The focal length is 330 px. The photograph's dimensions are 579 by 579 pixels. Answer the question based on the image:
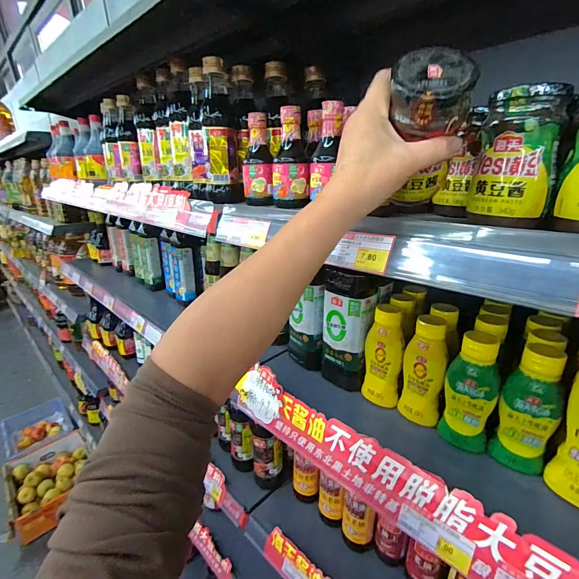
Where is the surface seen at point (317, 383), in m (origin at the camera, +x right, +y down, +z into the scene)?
(0.052, 0.175, 0.620)

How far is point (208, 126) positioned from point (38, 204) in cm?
156.8

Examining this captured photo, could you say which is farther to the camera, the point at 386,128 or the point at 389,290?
the point at 389,290

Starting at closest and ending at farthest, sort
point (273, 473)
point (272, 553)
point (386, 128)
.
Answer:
1. point (386, 128)
2. point (272, 553)
3. point (273, 473)

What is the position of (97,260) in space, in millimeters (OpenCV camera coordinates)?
(-801, -120, 1391)

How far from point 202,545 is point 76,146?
4.413 feet

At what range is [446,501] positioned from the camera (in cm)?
36.0

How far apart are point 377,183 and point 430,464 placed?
1.337ft

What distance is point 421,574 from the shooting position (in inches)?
23.62

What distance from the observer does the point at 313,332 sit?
604 mm

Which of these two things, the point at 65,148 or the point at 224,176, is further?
the point at 65,148

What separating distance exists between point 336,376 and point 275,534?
379mm

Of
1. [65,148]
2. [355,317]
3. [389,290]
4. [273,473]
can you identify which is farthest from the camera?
[65,148]

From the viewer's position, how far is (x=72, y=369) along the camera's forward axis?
7.227 feet

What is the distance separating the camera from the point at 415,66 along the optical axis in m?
0.266

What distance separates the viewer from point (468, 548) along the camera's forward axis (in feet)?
1.122

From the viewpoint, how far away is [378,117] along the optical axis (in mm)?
274

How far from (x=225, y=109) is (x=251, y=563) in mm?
1149

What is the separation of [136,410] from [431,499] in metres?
0.330

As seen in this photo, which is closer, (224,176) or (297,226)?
(297,226)

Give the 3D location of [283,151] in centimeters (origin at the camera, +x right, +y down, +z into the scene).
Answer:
(-0.9, -21.2, 51.5)

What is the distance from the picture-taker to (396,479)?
39.8 centimetres

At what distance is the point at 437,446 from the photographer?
0.475 m
